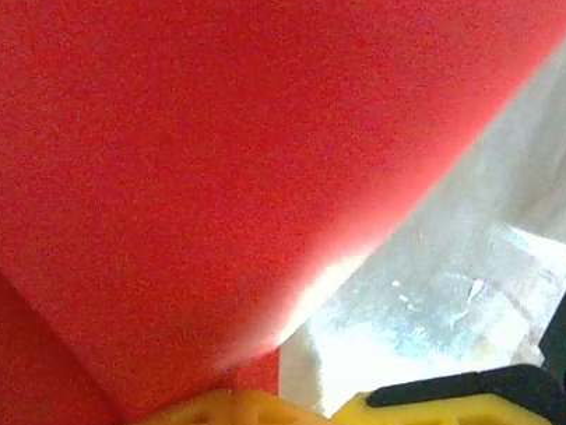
- Pick the nearer of pixel (224, 37) and pixel (320, 270).
- Pixel (224, 37)
- Taking pixel (183, 188) as the closer one, how much farther is pixel (259, 313) (centimetres)?
- 2.0 cm
- Please tell me the depth of pixel (555, 162) as seen from the camera. Use centimetres.
- 18.4 cm
- which one closer to camera, pixel (449, 252) or pixel (355, 283)?
- Pixel (355, 283)
